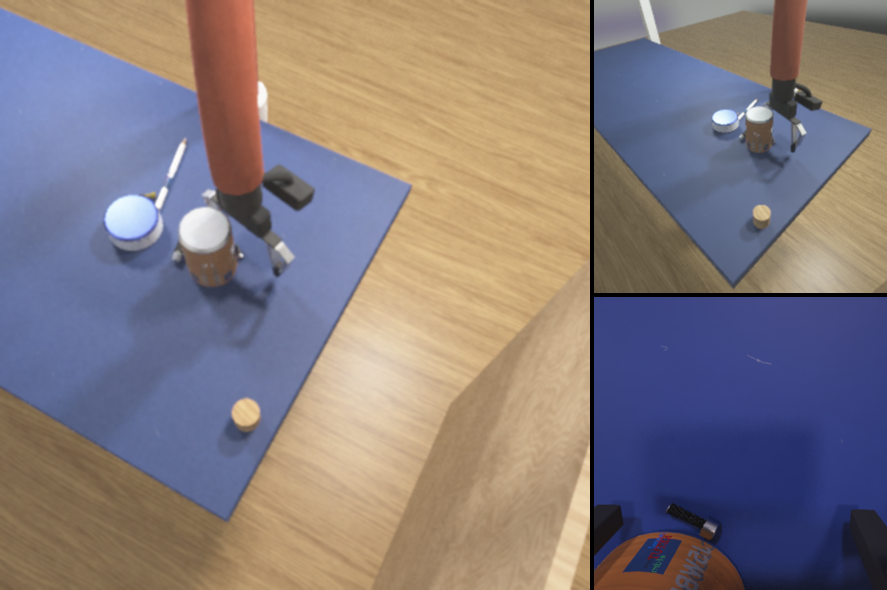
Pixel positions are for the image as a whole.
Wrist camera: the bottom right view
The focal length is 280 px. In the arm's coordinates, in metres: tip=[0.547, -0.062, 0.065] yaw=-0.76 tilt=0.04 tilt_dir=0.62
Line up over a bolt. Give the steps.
Bolt: at (694, 520)
Going straight down, the gripper lands at: (740, 500)
Offset right in the image ~ -0.019 m
Offset up in the image ~ -0.007 m
Image right, in the arm's axes = (cos(yaw), sin(yaw)) = (cos(-0.76), sin(-0.76)) = (0.725, -0.689)
Image up, in the arm's axes = (-sin(yaw), cos(yaw)) = (0.689, 0.725)
Move = offset right * image right + offset up * image up = -0.019 * (0.725, -0.689) + (-0.007) * (0.689, 0.725) = (-0.019, 0.008) m
New position = tip + move = (0.547, -0.062) + (-0.019, 0.008) = (0.528, -0.054) m
Length of the move = sqrt((-0.019)**2 + 0.008**2) = 0.021 m
Already lined up (within 0.02 m)? 0.021 >= 0.02, so no
